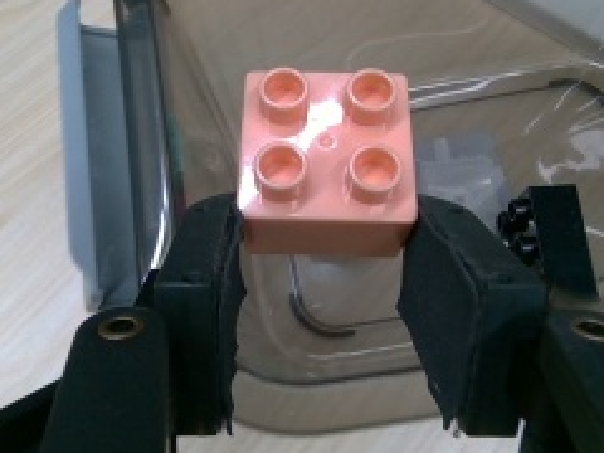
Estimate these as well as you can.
the depth at the spot at (298, 44)? Answer: 0.291 meters
I need to know if the spot at (466, 386) is closer than 0.046 meters to the camera. Answer: Nope
Of the spot at (424, 159) and the spot at (580, 378), which lies nearer to the camera? Answer: The spot at (580, 378)
Estimate how far from the lens the spot at (575, 18) is. Answer: 0.284 meters
Say the depth of the spot at (580, 144). Answer: 0.270 meters
Check whether the distance from the camera to the spot at (51, 28) is below 0.5 meters. Answer: Yep
